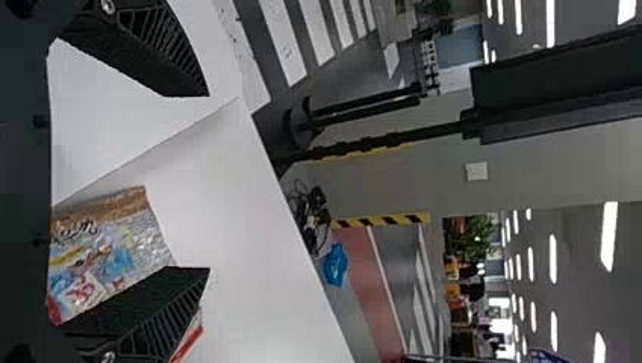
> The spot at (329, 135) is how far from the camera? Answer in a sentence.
The depth is 2.6 m.
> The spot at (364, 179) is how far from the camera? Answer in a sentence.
The depth is 2.5 m.
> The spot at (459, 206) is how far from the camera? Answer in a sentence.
The depth is 2.3 m.
